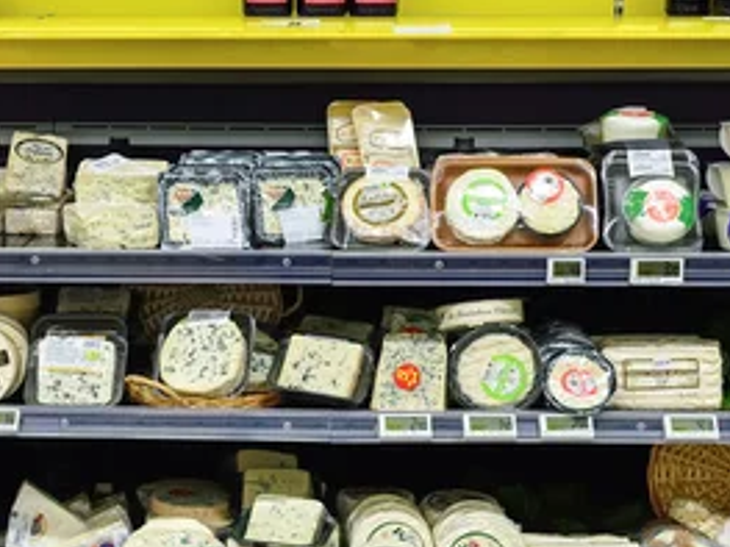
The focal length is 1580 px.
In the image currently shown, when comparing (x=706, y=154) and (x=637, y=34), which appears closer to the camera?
(x=637, y=34)

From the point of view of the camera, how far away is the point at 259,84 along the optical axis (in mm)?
3718

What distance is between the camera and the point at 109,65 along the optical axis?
10.8 feet

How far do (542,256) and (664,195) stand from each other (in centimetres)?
28

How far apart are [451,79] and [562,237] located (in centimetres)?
61

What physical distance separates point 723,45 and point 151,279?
1.25 metres

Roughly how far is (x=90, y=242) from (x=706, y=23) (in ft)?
4.36

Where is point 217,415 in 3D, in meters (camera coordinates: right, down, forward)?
(-0.30, 0.29, 3.25)

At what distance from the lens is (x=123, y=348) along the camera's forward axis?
3.35m

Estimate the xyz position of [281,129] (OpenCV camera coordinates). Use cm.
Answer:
(-20, -34, 375)

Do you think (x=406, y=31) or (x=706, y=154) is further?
(x=706, y=154)

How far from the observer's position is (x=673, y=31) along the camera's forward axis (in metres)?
3.22

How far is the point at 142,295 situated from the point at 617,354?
110 cm

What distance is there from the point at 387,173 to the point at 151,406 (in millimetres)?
691

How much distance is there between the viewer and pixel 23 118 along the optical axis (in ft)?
12.2

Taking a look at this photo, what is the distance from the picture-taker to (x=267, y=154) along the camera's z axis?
11.2 feet

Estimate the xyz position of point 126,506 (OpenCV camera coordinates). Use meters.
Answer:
(-0.55, 0.54, 3.62)

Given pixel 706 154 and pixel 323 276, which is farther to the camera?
pixel 706 154

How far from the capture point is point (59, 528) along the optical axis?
3509 mm

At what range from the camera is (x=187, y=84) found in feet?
12.2

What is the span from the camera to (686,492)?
3.62 meters
